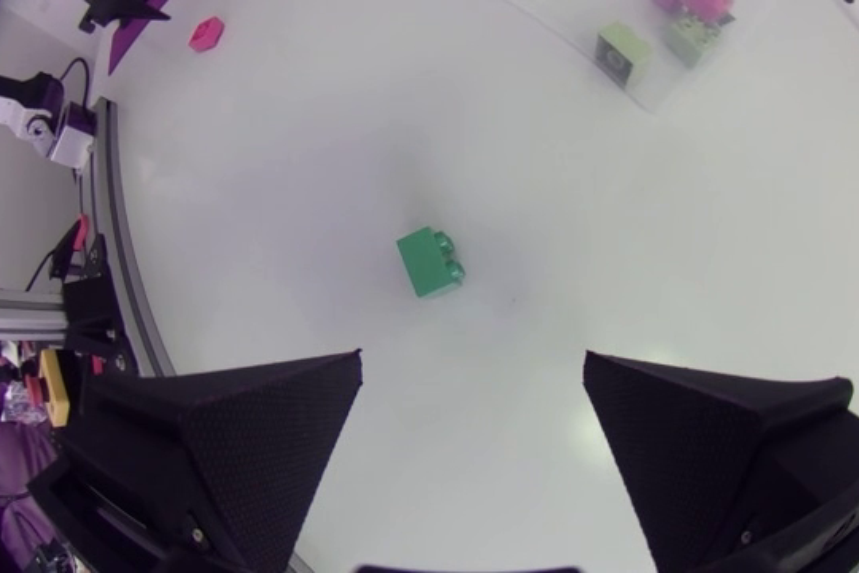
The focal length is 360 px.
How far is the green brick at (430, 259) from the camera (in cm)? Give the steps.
Real size ≈ 3.3 cm
Endpoints: (418, 229), (442, 289)
Size in the image = sqrt((442 - 418)^2 + (289 - 229)^2) = 65 px
Distance from the camera = focal length * real size / size in the image = 360 * 3.3 / 65 = 18.3 cm
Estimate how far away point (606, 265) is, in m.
0.196
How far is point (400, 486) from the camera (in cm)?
19.8
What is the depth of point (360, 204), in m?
0.216
